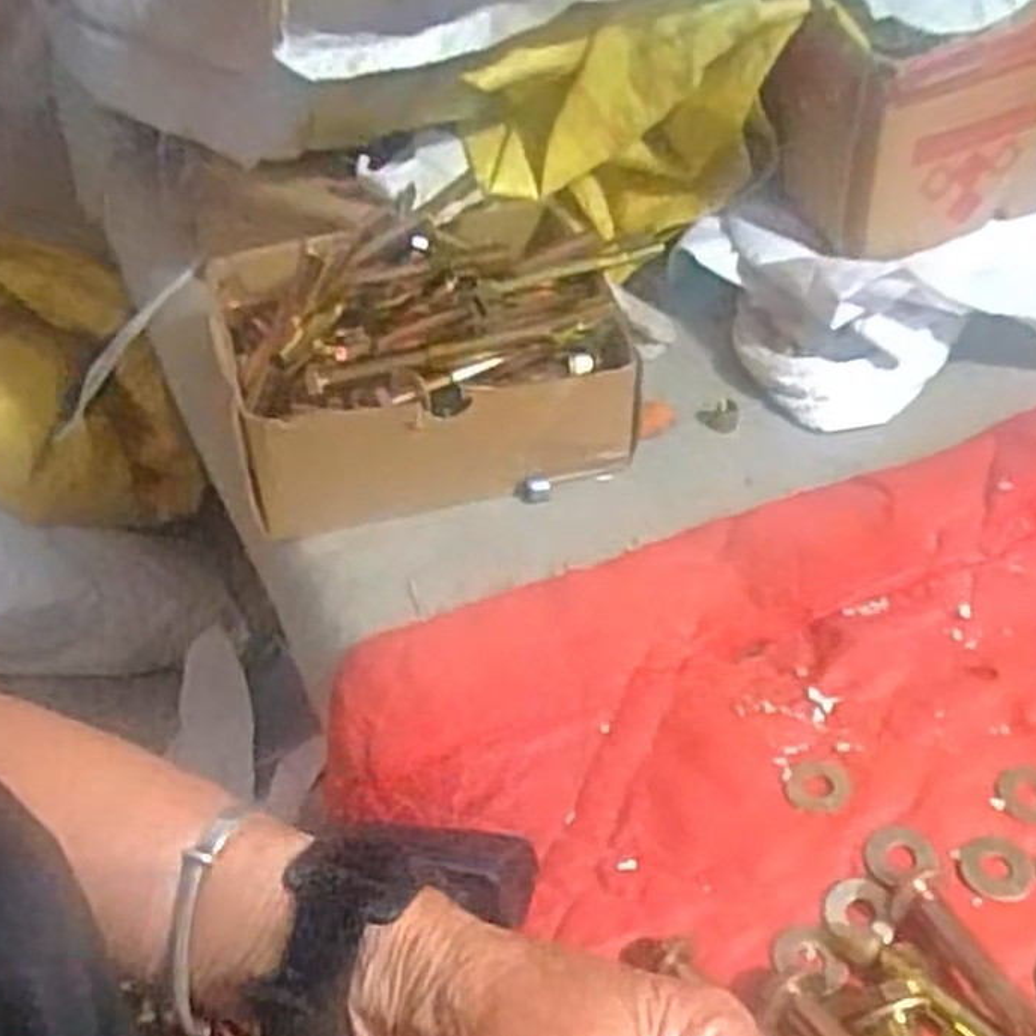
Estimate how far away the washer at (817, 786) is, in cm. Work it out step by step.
Edges: (782, 786), (852, 786)
Physical size: about 2.6 cm
Apparent size = 852 - 782 = 70 px
Focal length: about 1180 px
Distance from the camera = focal length * physical size / apparent size = 1180 * 2.6 / 70 = 43.8 cm
